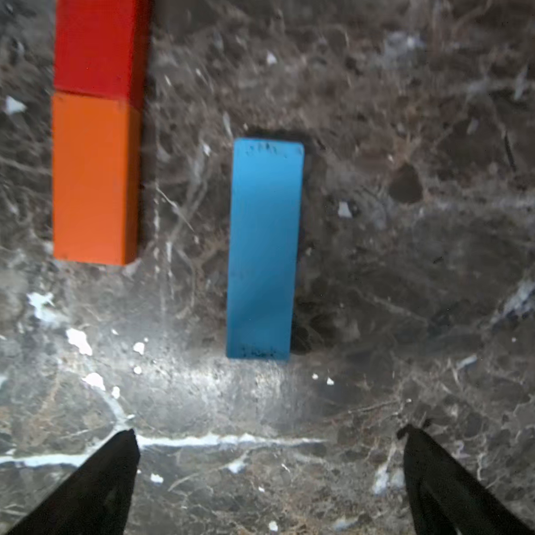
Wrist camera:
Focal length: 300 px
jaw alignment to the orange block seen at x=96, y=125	6.8 cm to the left, then 8.4 cm up
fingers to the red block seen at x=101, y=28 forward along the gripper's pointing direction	7.6 cm
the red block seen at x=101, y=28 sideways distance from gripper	6.3 cm to the left
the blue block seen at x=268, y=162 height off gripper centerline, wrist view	7.2 cm up
